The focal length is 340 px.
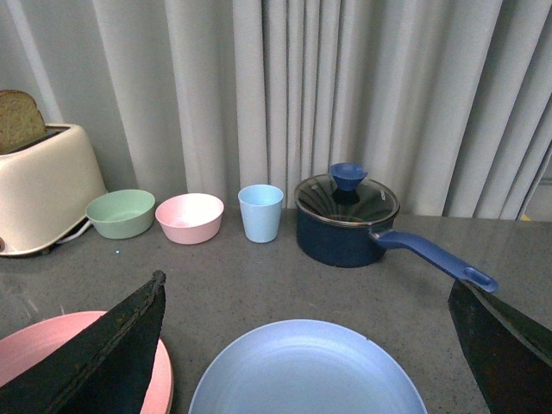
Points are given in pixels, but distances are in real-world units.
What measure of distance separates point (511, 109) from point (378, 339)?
435mm

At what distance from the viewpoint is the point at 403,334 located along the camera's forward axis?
16.91 inches

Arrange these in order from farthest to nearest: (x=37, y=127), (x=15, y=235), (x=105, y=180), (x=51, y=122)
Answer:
(x=105, y=180) → (x=51, y=122) → (x=37, y=127) → (x=15, y=235)

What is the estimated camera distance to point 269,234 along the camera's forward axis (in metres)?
0.59

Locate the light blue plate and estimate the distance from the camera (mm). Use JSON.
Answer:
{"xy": [305, 371], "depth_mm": 377}

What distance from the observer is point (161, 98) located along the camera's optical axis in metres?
0.63

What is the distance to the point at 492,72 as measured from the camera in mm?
547

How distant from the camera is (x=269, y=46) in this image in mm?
538

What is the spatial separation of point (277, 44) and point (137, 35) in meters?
0.23

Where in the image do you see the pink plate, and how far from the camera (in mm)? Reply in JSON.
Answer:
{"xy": [51, 332], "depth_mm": 393}

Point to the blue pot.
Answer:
(346, 220)

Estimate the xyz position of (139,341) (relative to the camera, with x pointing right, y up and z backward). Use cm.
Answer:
(-3.3, -3.2, -8.3)

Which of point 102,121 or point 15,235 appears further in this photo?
point 102,121

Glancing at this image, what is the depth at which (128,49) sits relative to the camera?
0.56 metres

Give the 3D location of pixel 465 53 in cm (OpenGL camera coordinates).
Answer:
(29.3, 24.6, -52.8)

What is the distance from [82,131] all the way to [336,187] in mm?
461

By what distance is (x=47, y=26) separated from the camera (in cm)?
55.3

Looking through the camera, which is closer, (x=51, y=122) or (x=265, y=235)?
(x=265, y=235)

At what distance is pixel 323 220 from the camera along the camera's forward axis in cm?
50.2

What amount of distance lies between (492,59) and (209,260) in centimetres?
55.5
